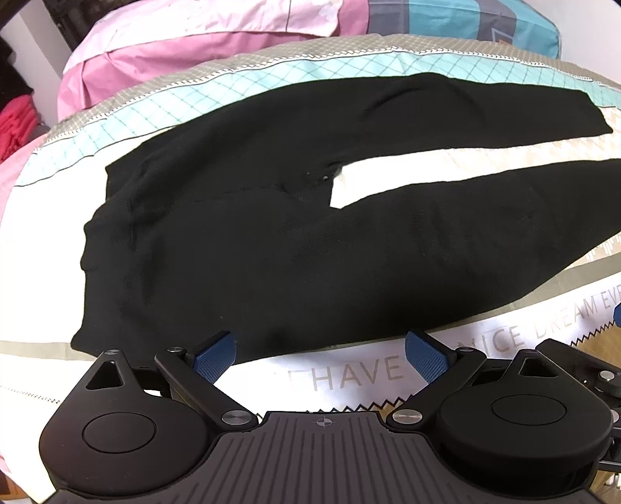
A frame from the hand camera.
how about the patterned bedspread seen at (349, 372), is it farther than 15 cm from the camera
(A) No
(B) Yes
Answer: B
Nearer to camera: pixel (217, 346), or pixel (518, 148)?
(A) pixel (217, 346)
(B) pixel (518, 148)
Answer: A
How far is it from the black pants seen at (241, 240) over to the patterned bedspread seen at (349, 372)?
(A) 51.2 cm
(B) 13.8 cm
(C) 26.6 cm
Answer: B
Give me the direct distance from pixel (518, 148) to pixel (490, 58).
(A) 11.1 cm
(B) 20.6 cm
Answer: B
